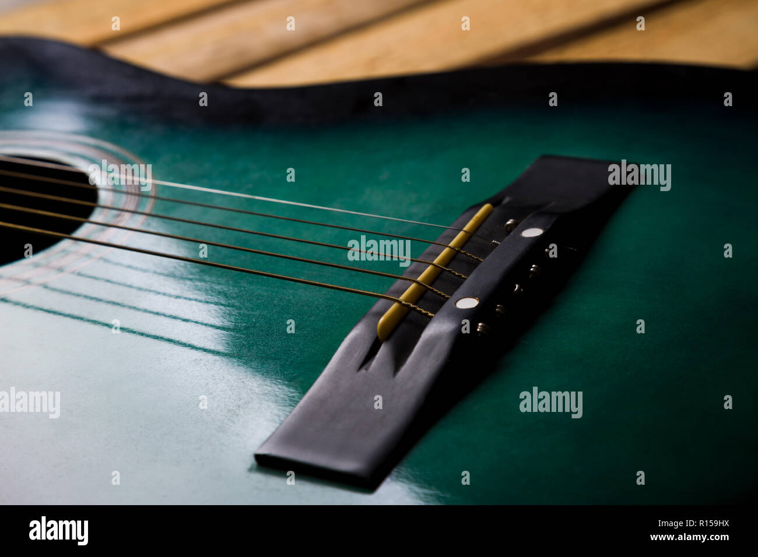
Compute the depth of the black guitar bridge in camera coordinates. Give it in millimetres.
383 millimeters

